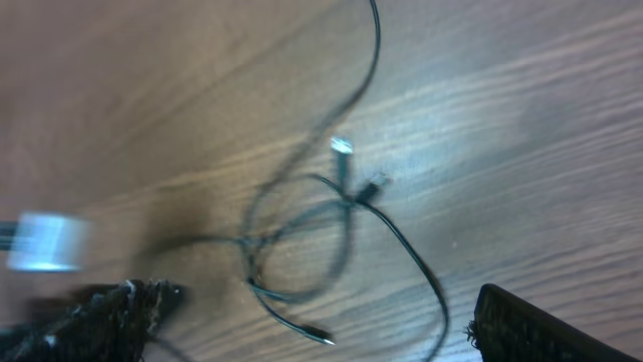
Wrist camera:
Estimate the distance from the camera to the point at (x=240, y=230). The depth of the point at (x=240, y=230) is 351 millimeters.
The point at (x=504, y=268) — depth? The camera sees the point at (x=504, y=268) at a depth of 272 millimeters.
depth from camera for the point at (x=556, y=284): The camera is separated from the point at (x=556, y=284) by 260 millimeters.
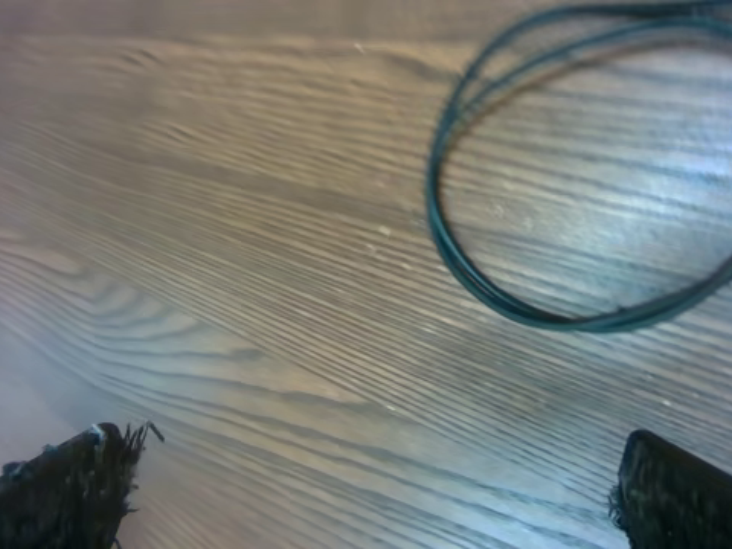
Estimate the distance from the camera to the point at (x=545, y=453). The depth of the point at (x=545, y=453) is 189 millimeters.
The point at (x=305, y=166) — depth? The camera sees the point at (x=305, y=166) at a depth of 252 millimeters.
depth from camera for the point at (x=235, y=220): The camera is separated from the point at (x=235, y=220) by 281 millimeters.
